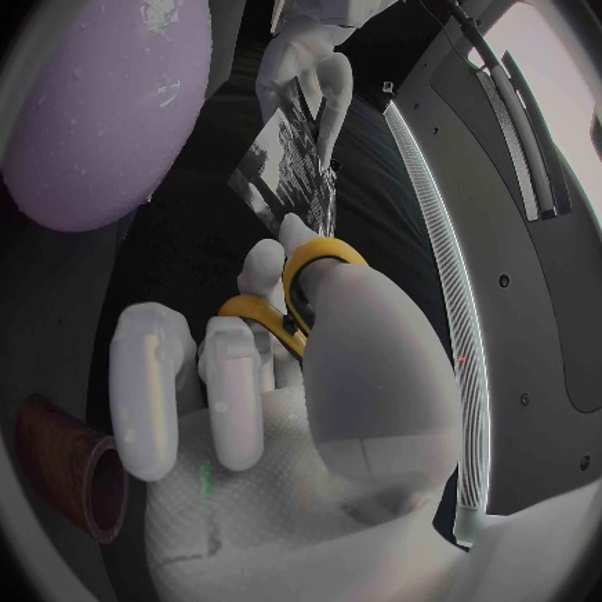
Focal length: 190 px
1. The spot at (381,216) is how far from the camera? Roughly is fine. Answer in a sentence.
The z-distance from the camera to the spot at (381,216) is 1.11 meters.
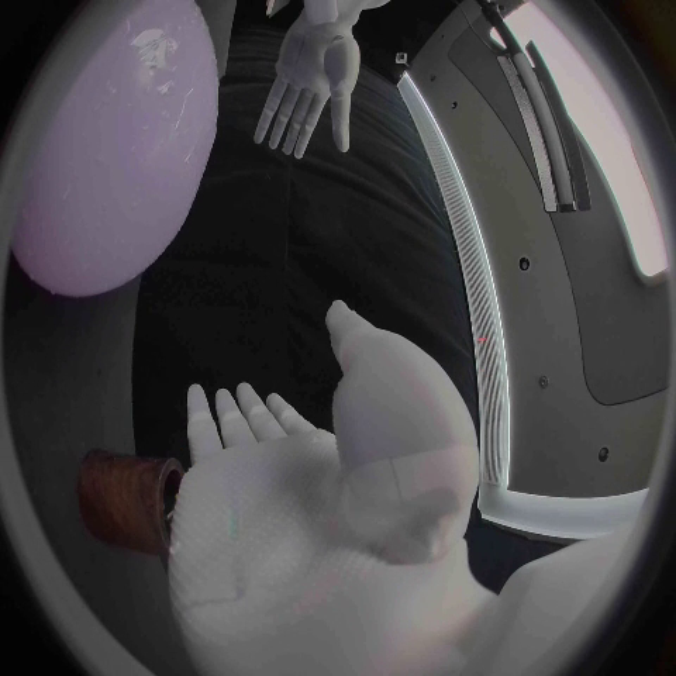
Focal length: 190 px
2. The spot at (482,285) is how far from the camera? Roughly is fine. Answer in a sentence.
The z-distance from the camera to the spot at (482,285) is 1.09 meters.
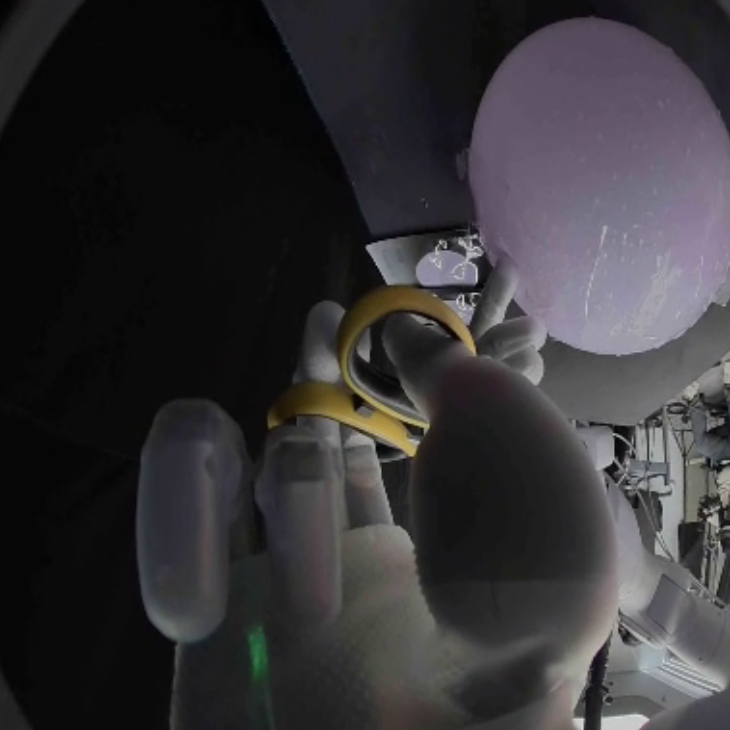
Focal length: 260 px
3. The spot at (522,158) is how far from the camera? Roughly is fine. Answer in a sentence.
The z-distance from the camera to the spot at (522,158) is 0.09 meters.
